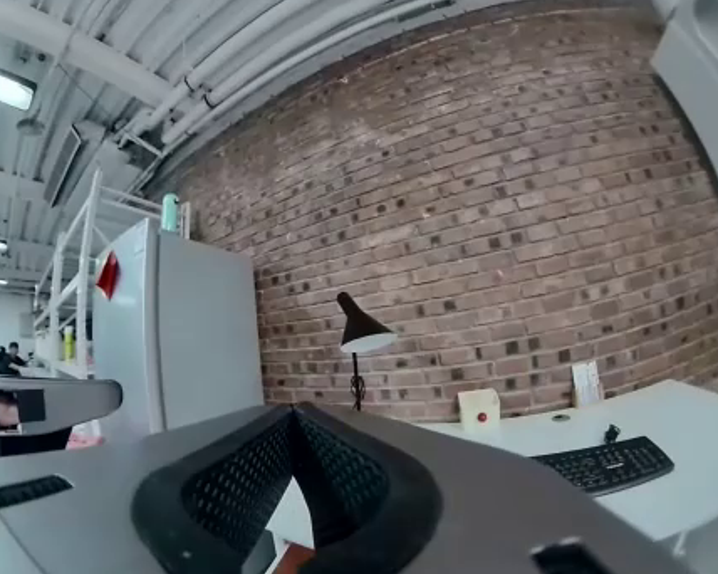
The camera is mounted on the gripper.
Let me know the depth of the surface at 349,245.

1001 mm

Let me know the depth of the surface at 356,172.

1018 mm

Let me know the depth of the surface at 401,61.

991 mm

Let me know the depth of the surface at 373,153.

1002 mm

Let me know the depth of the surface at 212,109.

1114 mm

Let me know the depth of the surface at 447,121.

915 mm

